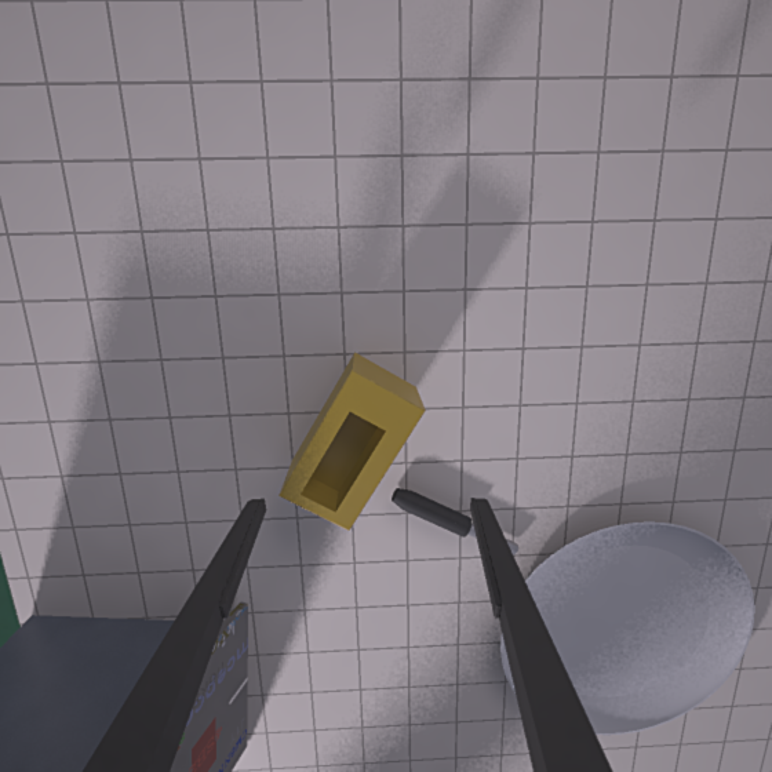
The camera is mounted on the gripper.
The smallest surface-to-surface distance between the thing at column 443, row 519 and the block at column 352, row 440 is 2 centimeters.
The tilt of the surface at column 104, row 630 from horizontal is 90 deg.
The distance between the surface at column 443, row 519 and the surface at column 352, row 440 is 6 centimeters.
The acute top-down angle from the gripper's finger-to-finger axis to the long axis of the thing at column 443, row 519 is 28 deg.
